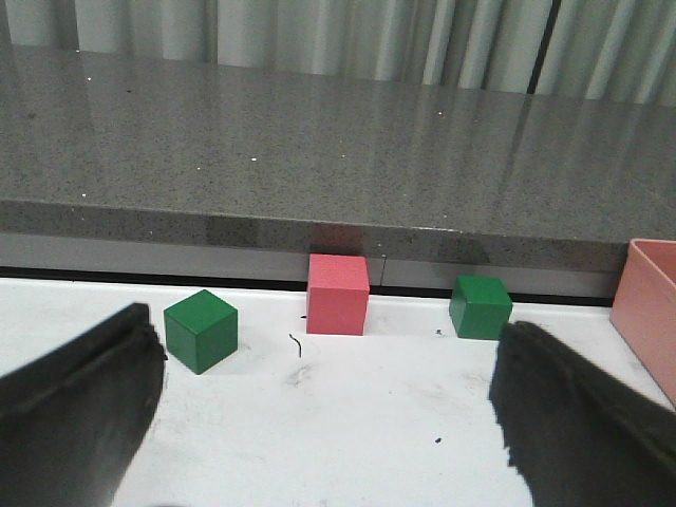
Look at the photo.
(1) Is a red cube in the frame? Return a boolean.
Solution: true
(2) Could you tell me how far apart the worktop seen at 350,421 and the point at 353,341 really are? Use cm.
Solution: around 9.9 cm
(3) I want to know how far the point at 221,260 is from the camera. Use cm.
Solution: around 57.4 cm
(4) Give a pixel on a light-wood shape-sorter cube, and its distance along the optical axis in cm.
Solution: No light-wood shape-sorter cube in view, so I can't say.
